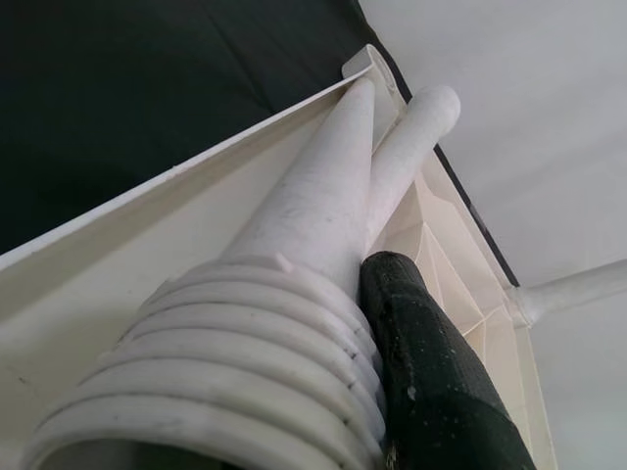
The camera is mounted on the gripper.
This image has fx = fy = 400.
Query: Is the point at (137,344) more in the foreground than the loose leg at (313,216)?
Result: Yes
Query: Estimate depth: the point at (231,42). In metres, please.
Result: Roughly 0.276 metres
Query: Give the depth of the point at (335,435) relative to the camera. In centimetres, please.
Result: Roughly 6.1 centimetres
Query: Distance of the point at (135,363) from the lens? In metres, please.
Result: Roughly 0.062 metres
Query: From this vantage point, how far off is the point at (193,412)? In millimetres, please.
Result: Roughly 56 millimetres
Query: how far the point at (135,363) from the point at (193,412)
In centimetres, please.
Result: Roughly 1.4 centimetres
